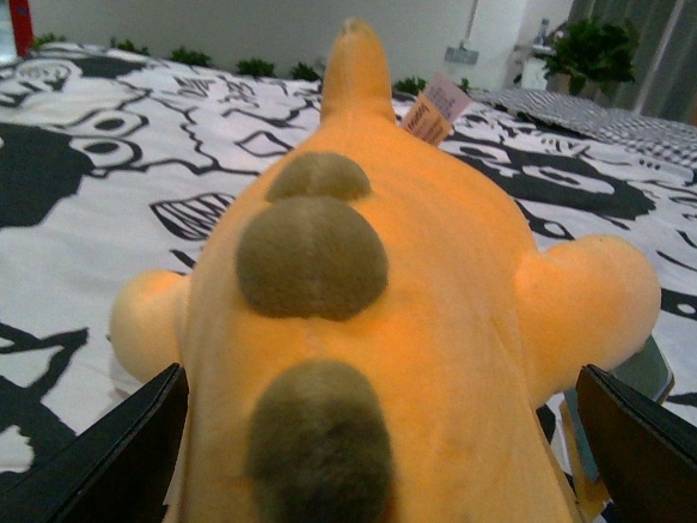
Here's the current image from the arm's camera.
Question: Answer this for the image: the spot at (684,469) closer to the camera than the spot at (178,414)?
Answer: Yes.

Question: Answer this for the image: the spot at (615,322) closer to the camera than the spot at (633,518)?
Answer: No.

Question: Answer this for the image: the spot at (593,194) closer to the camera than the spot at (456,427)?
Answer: No.

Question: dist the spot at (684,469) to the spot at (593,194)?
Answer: 62.4 cm.

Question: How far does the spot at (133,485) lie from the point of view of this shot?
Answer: 7.7 cm.

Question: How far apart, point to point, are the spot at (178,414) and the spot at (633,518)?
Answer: 8.8 cm.

